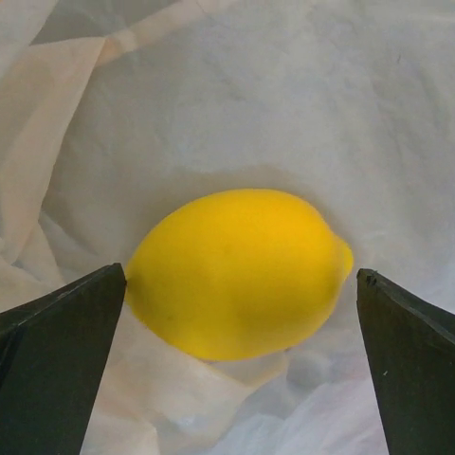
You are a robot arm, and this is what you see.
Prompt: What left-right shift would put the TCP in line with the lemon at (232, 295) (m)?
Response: Left 0.002 metres.

